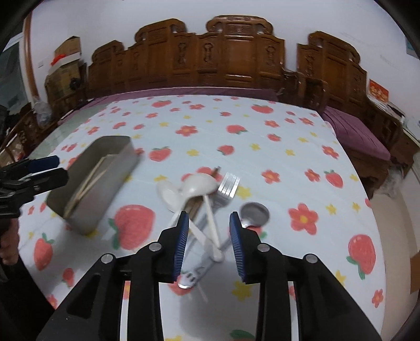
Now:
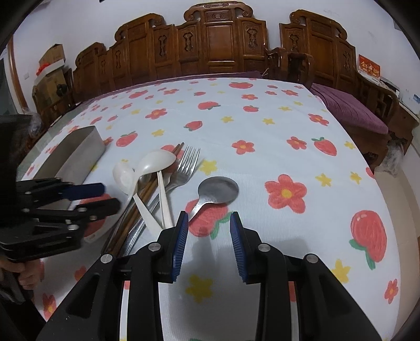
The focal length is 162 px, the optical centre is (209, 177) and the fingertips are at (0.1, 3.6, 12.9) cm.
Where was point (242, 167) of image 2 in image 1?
[270, 195]
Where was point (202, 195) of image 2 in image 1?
[242, 219]
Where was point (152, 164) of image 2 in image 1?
[198, 188]
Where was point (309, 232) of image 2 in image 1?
[318, 250]
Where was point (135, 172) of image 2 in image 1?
[181, 193]
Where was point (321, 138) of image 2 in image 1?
[331, 171]
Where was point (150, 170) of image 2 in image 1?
[197, 194]
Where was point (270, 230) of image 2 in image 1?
[290, 247]
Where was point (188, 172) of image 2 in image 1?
[228, 197]
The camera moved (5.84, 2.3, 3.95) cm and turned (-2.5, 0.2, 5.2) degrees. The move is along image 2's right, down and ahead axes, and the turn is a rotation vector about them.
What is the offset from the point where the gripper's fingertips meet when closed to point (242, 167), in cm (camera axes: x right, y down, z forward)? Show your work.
In image 1: (270, 195)
Lens distortion: too large to triangulate
Depth by eye ≈ 21.3 cm
Right of the camera = (x − centre x) × depth / focal length = (242 − 209) × 21.3 / 162 = 4.3 cm
Down from the camera = (y − centre y) × depth / focal length = (167 − 177) × 21.3 / 162 = -1.3 cm
Offset = (right, down, depth) − fingertips = (4.3, -1.3, 21.3) − (0.1, 3.6, 12.9) = (4.2, -4.9, 8.4) cm
Between the fingers? no
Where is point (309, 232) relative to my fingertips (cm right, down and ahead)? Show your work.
In image 1: (318, 250)
Lens distortion: too large to triangulate
Depth by eye ≈ 14.2 cm
Right of the camera ≈ 10.7 cm
Down from the camera ≈ 6.0 cm
Offset = (right, down, depth) − fingertips = (10.7, 6.0, 14.2) − (0.1, 3.6, 12.9) = (10.6, 2.4, 1.3) cm
Between the fingers? no
